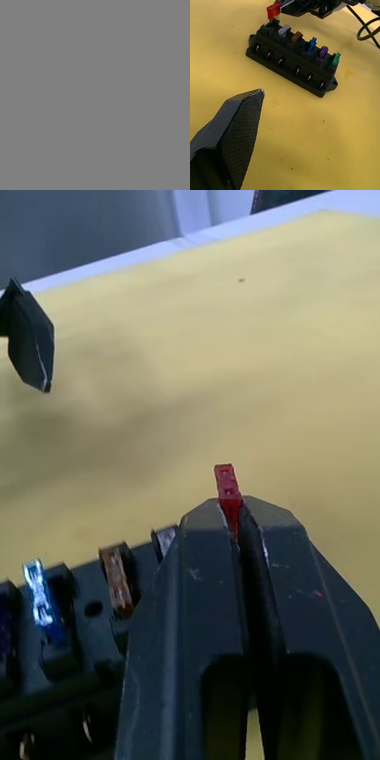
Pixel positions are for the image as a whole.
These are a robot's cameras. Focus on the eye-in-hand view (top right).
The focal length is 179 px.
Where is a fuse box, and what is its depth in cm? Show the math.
Pixel: (292, 58)
Endpoints: (284, 77), (305, 40)
Size in pixels = sqrt((305 - 284)^2 + (77 - 40)^2) = 43 px
Actual size ≈ 4.7 cm
Distance = focal length * actual size / size in pixels = 179 * 4.7 / 43 = 19.6 cm
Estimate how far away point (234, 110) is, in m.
0.069
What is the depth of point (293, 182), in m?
0.125
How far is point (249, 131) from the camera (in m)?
0.079
